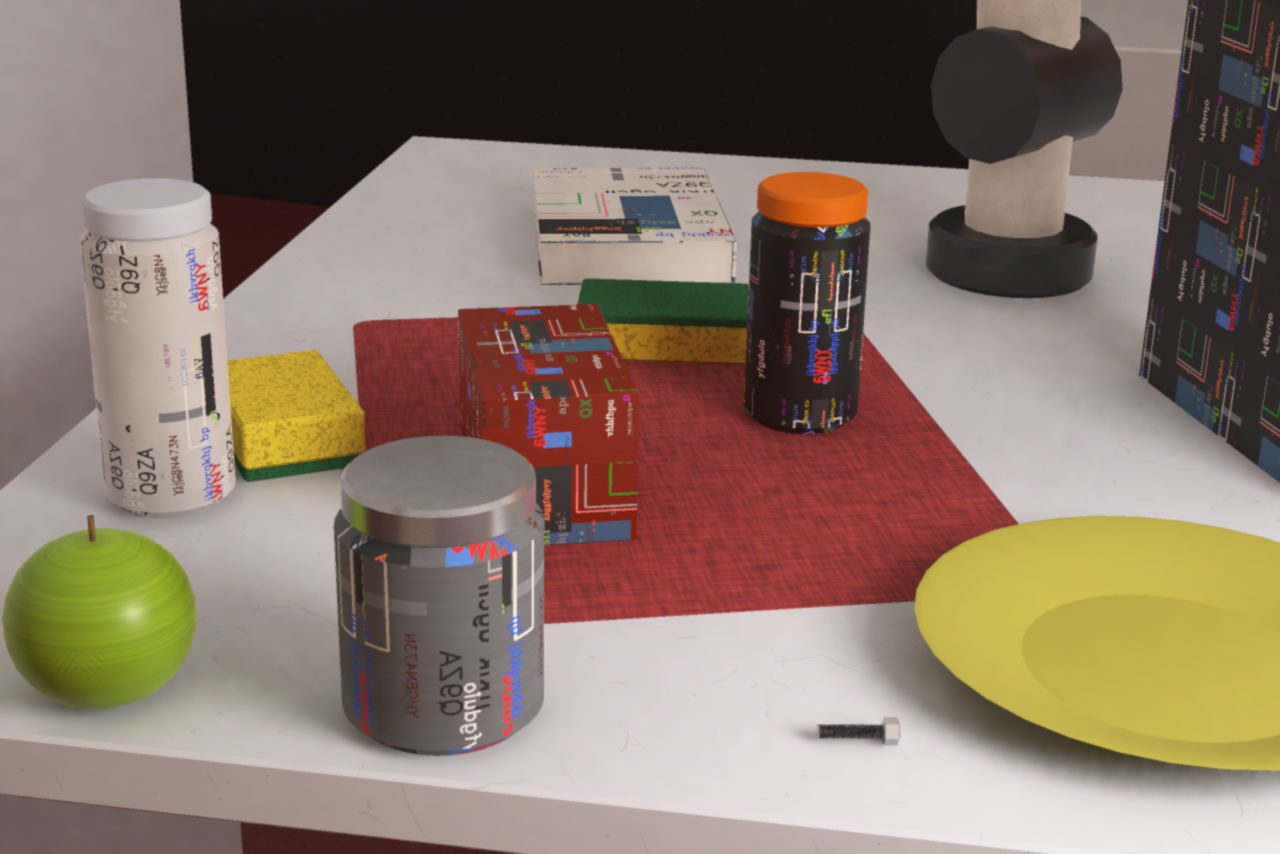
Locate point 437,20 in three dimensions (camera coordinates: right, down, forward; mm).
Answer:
(-466, -935, 4292)

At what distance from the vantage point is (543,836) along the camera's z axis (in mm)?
688

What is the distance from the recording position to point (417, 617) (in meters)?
0.67

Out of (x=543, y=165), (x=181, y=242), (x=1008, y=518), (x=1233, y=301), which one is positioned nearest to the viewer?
(x=181, y=242)

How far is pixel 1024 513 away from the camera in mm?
913

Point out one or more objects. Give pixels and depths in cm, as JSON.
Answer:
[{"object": "book", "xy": [630, 226], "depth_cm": 125.1}, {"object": "bolt", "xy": [864, 731], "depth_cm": 71.3}]

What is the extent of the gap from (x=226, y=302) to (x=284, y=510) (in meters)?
0.32

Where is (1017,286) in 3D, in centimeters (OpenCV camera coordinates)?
(24.6, -9.1, 121.4)

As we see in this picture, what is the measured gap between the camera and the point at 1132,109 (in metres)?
2.38

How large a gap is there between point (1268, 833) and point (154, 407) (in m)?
0.51

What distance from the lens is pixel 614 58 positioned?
13.732 feet

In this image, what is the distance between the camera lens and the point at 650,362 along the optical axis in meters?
1.09

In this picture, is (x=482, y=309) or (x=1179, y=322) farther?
(x=1179, y=322)

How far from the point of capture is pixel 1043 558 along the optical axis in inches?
32.88

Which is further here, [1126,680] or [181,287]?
[181,287]

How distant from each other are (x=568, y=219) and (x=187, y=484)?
451mm

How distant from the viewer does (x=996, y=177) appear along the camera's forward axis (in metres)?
1.22

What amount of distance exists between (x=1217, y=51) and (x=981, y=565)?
0.34 meters
